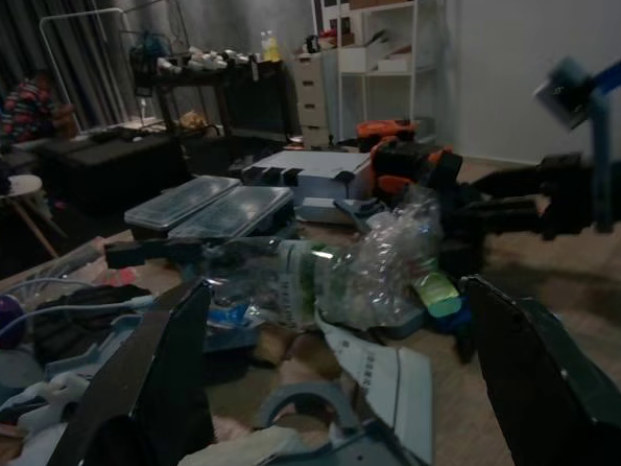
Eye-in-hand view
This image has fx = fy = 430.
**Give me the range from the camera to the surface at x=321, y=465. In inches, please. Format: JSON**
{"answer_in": 9.3}

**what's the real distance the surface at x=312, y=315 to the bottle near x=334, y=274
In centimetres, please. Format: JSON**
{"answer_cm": 3.9}

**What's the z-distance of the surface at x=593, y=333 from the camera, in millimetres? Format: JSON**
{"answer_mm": 309}

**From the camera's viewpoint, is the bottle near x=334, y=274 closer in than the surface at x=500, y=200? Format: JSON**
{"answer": true}

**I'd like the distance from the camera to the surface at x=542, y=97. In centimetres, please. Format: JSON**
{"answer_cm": 32.3}

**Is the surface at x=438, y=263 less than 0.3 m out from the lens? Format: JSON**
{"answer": false}

